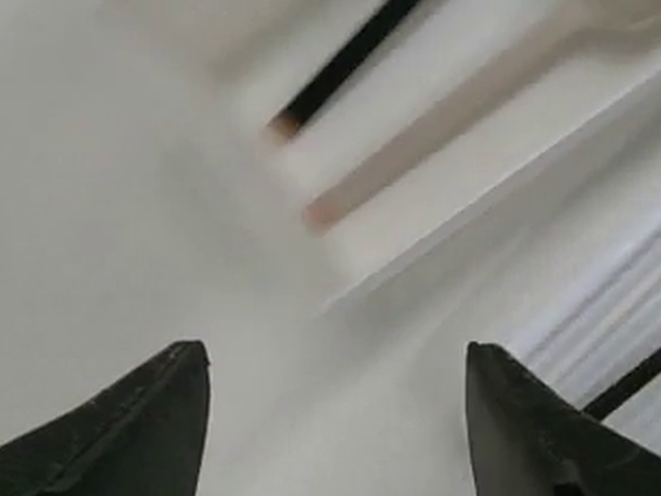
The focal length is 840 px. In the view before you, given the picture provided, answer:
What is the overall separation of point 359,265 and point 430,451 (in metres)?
0.083

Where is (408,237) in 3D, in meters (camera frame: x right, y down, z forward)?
(0.032, -0.004, 0.342)

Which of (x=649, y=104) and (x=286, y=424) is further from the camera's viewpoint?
(x=286, y=424)

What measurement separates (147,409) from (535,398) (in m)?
0.051

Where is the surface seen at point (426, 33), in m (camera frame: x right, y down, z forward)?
(0.039, -0.086, 0.338)

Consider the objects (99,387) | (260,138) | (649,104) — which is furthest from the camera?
(99,387)

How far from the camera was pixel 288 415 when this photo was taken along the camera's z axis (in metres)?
0.357

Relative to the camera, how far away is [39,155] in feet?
1.242

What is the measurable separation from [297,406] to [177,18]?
0.539ft

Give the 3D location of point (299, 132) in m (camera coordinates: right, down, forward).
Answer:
(-0.012, -0.047, 0.346)

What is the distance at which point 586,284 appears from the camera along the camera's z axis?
1.068ft

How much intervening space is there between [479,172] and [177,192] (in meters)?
0.129

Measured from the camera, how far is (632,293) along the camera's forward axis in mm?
323

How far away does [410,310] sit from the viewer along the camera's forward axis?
1.131 feet

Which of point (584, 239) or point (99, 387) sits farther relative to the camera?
point (99, 387)

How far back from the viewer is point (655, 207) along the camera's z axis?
1.051ft

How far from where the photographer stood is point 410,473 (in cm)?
34.7

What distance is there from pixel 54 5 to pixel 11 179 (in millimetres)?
79

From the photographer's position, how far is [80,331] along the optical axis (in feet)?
1.236

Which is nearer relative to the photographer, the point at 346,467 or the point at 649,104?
the point at 649,104

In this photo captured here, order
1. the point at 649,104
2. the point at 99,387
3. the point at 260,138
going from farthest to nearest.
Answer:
the point at 99,387
the point at 260,138
the point at 649,104

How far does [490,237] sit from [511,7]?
91mm

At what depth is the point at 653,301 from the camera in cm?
32.1
